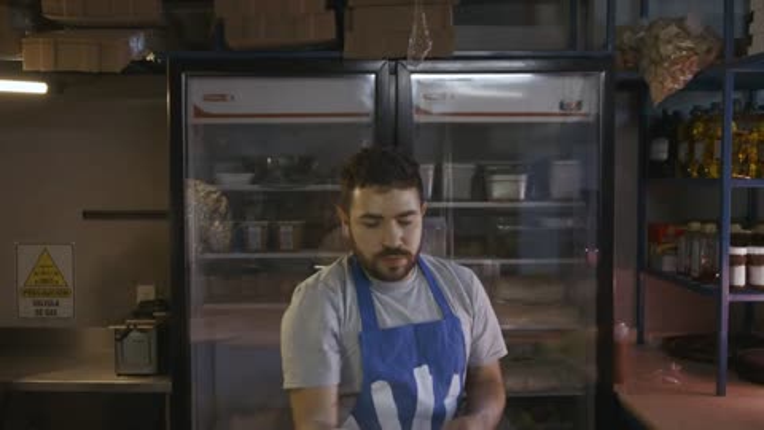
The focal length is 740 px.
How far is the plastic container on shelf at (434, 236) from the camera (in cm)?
286.5
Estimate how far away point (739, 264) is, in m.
2.527
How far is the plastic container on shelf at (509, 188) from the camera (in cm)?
285.0
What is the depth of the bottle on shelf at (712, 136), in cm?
276.4
